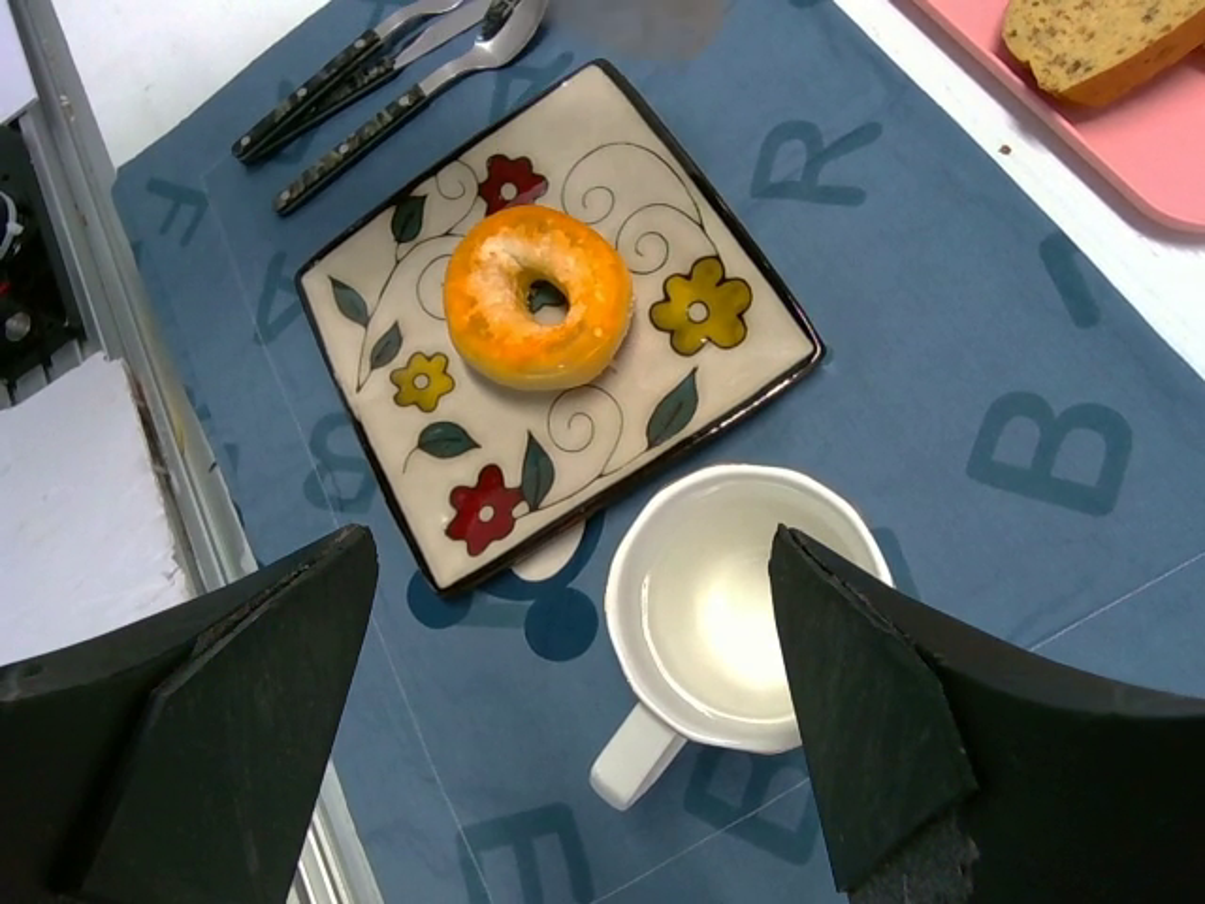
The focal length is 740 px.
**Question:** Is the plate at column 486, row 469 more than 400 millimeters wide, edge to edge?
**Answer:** No.

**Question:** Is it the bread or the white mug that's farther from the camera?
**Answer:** The bread.

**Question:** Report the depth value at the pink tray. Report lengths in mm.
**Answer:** About 321 millimeters.

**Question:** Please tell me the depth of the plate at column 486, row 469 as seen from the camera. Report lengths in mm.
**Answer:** About 359 millimeters.

